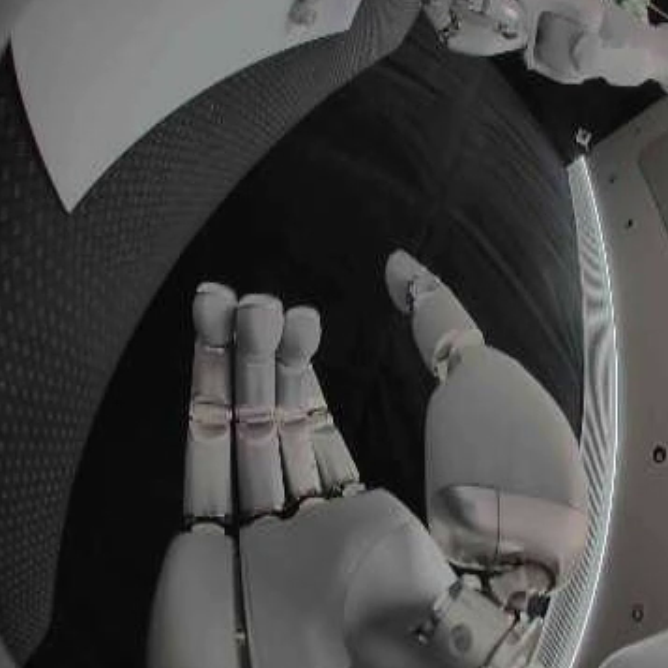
| further back: the spot at 251,111 or the spot at 240,85 | the spot at 251,111 |
| estimated depth of the spot at 287,85 | 263 millimetres |
| the spot at 156,199 depth from viewpoint | 181 millimetres |
| camera range to the spot at 152,281 | 235 millimetres |
